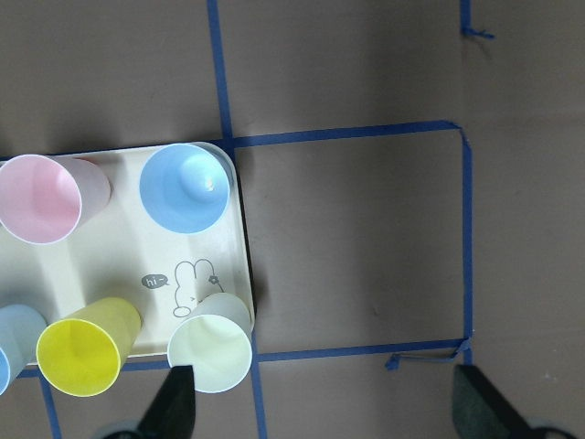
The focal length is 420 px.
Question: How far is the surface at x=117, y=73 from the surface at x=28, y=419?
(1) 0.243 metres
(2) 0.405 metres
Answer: (2) 0.405 metres

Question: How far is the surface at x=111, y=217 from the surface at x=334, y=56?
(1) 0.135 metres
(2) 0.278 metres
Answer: (2) 0.278 metres

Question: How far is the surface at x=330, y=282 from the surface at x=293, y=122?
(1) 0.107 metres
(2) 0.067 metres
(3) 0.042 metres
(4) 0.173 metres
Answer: (4) 0.173 metres

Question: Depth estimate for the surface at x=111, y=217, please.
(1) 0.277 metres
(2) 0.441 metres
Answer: (2) 0.441 metres

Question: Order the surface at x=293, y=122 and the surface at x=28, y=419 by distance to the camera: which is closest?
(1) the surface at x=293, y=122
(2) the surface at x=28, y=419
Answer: (1) the surface at x=293, y=122

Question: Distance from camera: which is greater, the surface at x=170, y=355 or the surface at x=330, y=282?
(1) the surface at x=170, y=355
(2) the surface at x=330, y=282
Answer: (2) the surface at x=330, y=282

